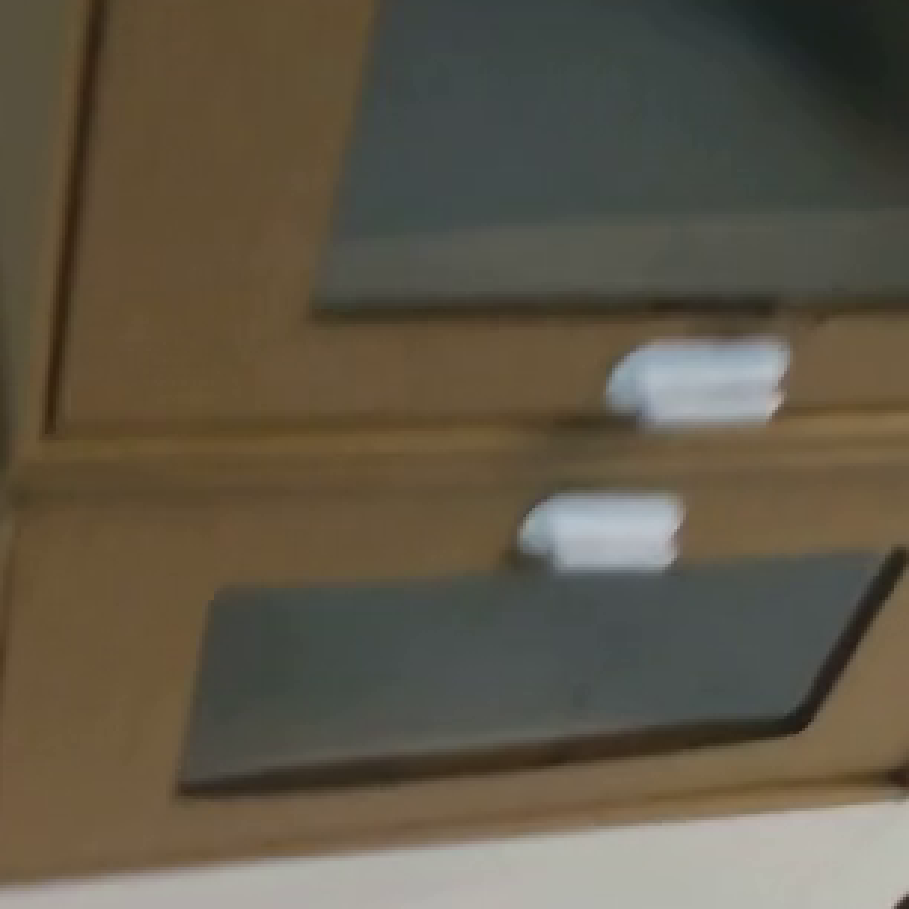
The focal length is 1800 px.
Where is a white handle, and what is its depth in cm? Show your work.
Position in the image: (571, 533)
Opposite edges: (521, 533), (678, 533)
Size in the image = 678 - 521 = 157 px
Physical size ≈ 3.8 cm
Distance from the camera = focal length · physical size / size in the image = 1800 · 3.8 / 157 = 43.6 cm
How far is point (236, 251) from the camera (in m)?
0.333
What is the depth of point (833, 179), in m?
0.366
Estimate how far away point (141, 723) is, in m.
0.431
